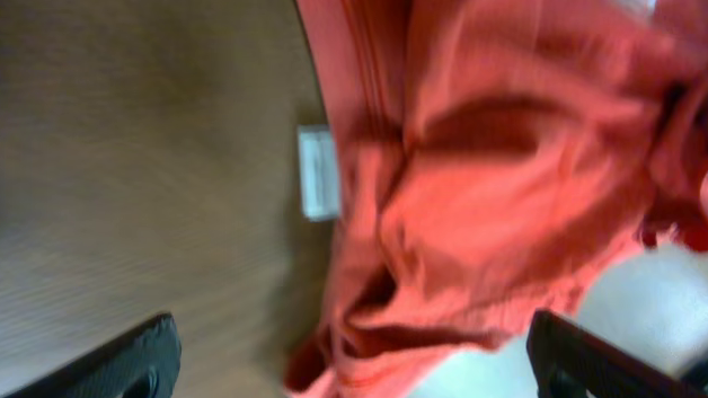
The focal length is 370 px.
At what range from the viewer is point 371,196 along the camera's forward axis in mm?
146

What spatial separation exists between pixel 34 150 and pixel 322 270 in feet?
0.36

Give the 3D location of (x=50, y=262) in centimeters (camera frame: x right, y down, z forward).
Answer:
(-9.9, 2.1, 11.8)

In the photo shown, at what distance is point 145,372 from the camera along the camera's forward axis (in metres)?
0.08

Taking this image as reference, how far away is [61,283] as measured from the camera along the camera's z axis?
0.398ft

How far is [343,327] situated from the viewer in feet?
0.52

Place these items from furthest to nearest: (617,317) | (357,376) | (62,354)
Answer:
(617,317)
(357,376)
(62,354)

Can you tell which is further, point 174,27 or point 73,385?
point 174,27

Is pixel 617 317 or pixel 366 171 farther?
pixel 617 317

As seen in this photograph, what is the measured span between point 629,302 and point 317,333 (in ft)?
0.98

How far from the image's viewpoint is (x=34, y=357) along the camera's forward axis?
0.12 m

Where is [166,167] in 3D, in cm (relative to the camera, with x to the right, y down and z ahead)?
(-6.4, -1.1, 12.5)

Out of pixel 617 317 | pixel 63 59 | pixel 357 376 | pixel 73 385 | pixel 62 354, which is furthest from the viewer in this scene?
pixel 617 317

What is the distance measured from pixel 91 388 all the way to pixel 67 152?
3.09 inches

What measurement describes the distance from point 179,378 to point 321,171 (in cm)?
10.4

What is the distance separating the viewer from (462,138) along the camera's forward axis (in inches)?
5.94

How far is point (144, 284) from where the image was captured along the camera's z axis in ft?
0.44

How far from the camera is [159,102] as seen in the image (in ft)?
0.39

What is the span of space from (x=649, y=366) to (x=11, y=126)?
16.4 centimetres

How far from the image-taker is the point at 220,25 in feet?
0.39

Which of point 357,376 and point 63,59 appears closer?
point 63,59

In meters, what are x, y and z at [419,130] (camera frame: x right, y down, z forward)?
(0.026, -0.027, 0.146)

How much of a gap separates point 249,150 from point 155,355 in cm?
7.5
